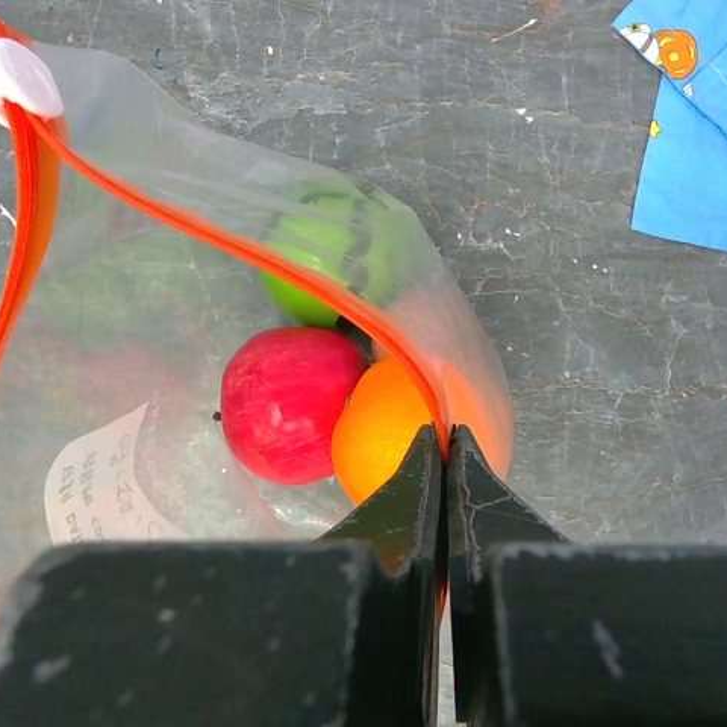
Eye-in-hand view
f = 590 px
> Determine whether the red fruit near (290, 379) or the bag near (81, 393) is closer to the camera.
red fruit
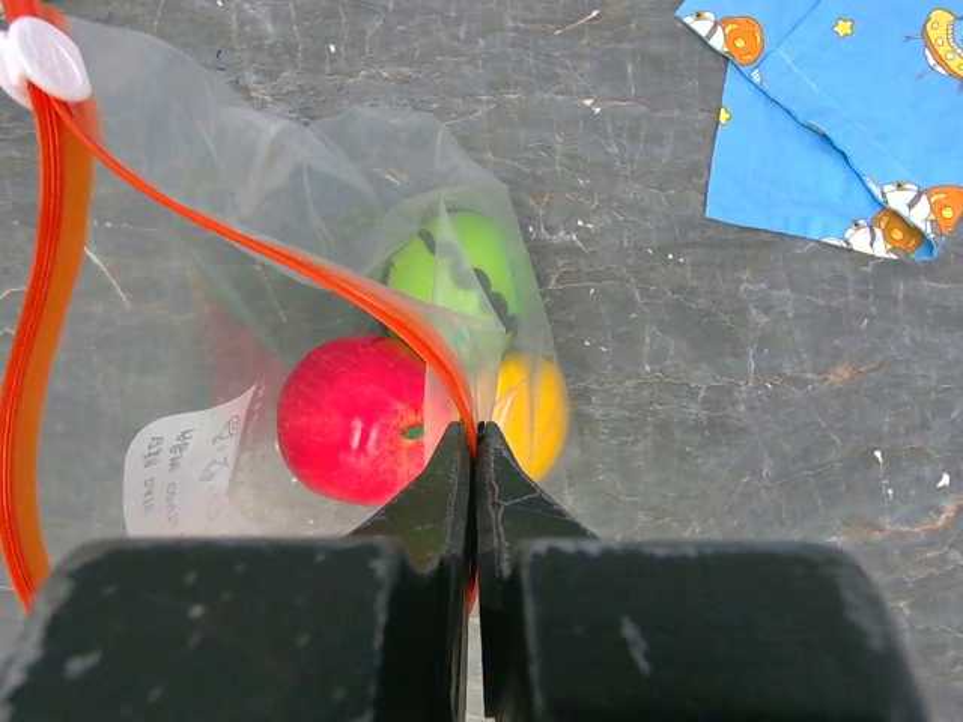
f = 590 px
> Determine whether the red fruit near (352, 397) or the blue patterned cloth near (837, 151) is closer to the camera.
red fruit
